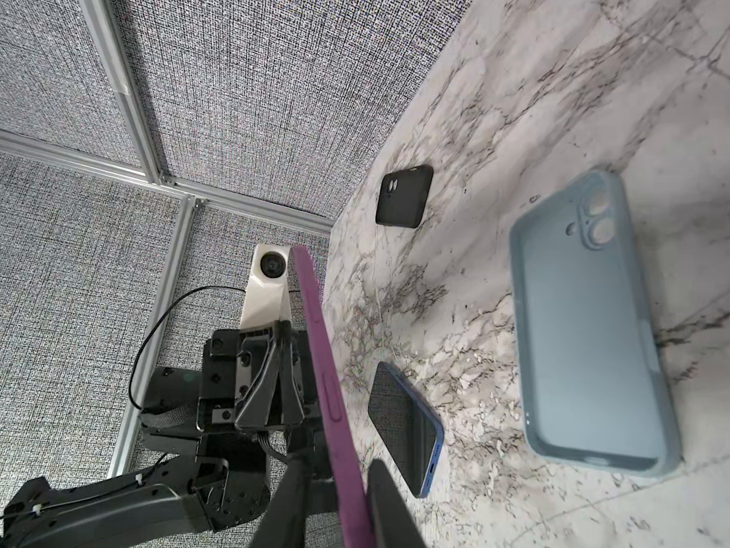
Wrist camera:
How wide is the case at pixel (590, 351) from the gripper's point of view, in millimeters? 77mm
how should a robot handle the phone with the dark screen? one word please gently
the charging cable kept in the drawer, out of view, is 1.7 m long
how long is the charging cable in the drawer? 1.7 m long
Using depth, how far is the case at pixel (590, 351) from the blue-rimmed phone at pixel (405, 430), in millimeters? 199mm
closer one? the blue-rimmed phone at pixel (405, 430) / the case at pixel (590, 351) The case
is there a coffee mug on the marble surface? no, there isn't one
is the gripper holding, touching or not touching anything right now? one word holding
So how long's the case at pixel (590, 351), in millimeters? 153mm
